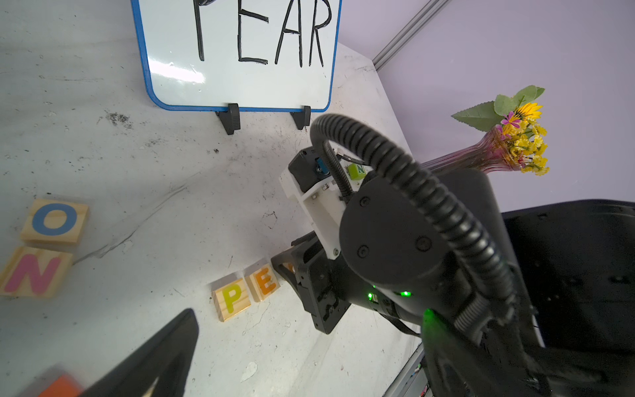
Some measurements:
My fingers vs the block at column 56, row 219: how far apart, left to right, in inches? Just about 7.8 in left.
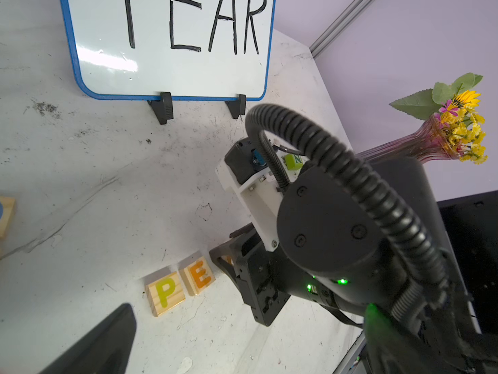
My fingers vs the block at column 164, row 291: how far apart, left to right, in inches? Just about 3.4 in left.
